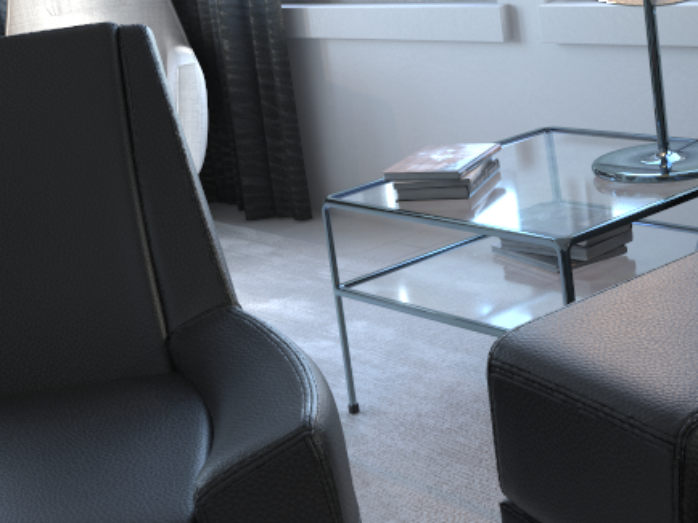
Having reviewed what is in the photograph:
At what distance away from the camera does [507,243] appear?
264cm

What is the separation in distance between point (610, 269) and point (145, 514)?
1.22 metres

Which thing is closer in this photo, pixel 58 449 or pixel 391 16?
pixel 58 449

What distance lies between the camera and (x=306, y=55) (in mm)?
4011

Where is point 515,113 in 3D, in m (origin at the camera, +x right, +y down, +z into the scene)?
(0.40, -0.35, 3.42)

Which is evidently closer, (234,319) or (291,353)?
(291,353)

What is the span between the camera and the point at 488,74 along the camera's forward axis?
346cm

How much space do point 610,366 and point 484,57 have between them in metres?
1.94

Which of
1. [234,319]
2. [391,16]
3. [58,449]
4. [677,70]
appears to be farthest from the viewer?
[391,16]

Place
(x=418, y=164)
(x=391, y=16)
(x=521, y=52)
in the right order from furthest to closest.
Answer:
(x=391, y=16) > (x=521, y=52) > (x=418, y=164)

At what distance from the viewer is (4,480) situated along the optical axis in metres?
1.64

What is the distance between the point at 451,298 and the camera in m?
2.47

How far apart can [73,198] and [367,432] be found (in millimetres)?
808

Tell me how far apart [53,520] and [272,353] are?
357mm

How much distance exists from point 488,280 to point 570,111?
868 mm

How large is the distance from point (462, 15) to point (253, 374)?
1.88 m

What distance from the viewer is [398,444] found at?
2512 mm

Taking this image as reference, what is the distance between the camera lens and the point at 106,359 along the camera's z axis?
6.58 feet

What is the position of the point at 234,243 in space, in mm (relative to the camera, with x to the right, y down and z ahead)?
(-318, -49, 3934)

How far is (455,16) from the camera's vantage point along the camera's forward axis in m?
3.44

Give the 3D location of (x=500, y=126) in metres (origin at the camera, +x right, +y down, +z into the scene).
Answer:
(0.37, -0.33, 3.47)

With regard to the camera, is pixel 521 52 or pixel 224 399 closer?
pixel 224 399

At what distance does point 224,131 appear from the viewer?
4305 mm
